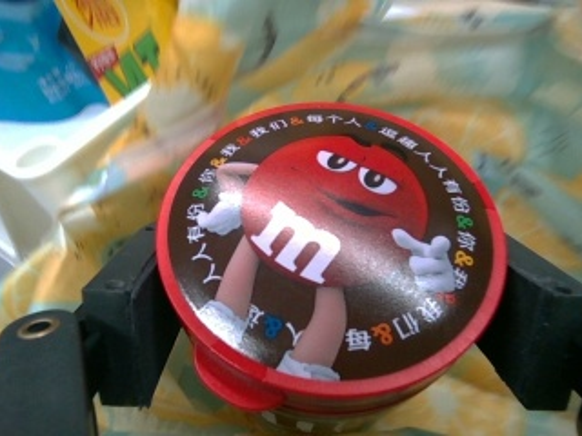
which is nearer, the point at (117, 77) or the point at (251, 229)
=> the point at (251, 229)
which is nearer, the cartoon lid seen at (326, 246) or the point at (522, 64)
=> the cartoon lid seen at (326, 246)
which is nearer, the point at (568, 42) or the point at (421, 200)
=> the point at (421, 200)
